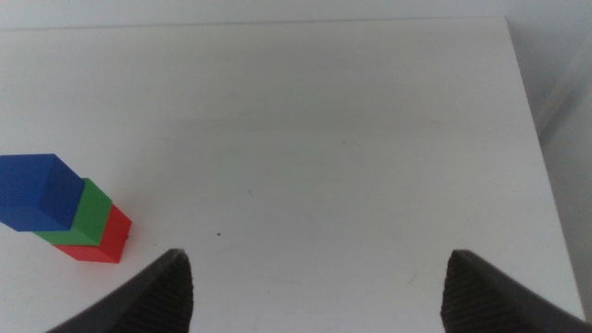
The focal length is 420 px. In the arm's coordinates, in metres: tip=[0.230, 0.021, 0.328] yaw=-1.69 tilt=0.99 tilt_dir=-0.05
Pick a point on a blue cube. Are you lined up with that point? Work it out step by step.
Blue cube: at (42, 186)
Where the gripper would land if lowered vertically: below the image
Error right in the image ≈ -0.233 m
Error up in the image ≈ 0.149 m
Image right, in the arm's axes = (cos(yaw), sin(yaw)) = (cos(-1.69), sin(-1.69)) = (-0.119, -0.993)
Image up, in the arm's axes = (-sin(yaw), cos(yaw)) = (0.993, -0.119)
Move = error right × image right + error up × image up = -0.233 × (-0.119, -0.993) + 0.149 × (0.993, -0.119) = (0.176, 0.214) m
New position = tip + move = (0.230, 0.021) + (0.176, 0.214) = (0.406, 0.235) m
Distance to move = √(0.176² + 0.214²) = 0.277 m
Lined up (within 0.02 m)? 0.277 ≥ 0.02, so no
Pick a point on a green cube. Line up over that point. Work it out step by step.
Green cube: at (85, 234)
Where the gripper would land if lowered vertically: below the image
Error right in the image ≈ -0.230 m
Error up in the image ≈ 0.142 m
Image right, in the arm's axes = (cos(yaw), sin(yaw)) = (cos(-1.69), sin(-1.69)) = (-0.119, -0.993)
Image up, in the arm's axes = (-sin(yaw), cos(yaw)) = (0.993, -0.119)
Move = error right × image right + error up × image up = -0.230 × (-0.119, -0.993) + 0.142 × (0.993, -0.119) = (0.168, 0.211) m
New position = tip + move = (0.230, 0.021) + (0.168, 0.211) = (0.398, 0.232) m
Distance to move = √(0.168² + 0.211²) = 0.270 m
Lined up before moving (within 0.02 m)? 0.270 ≥ 0.02, so no
